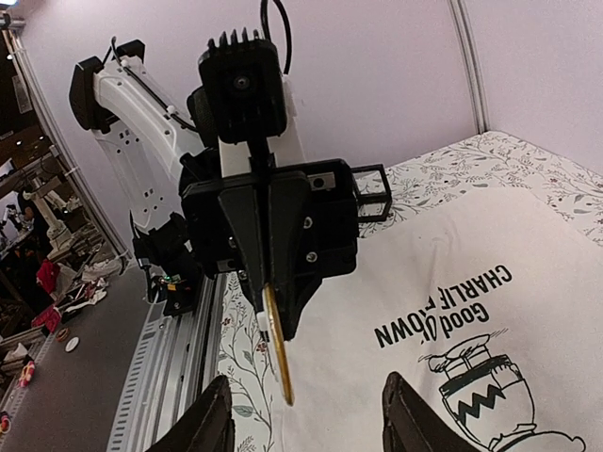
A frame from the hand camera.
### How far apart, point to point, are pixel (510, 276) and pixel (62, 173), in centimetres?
They're about 107.0 centimetres apart.

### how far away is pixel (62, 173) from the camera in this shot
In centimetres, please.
Roughly 75.5 centimetres.

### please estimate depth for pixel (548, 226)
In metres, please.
That's 0.371 metres.

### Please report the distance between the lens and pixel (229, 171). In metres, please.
About 0.189 metres.

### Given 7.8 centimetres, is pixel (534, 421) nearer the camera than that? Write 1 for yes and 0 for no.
0

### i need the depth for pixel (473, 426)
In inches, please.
It's about 8.5 inches away.

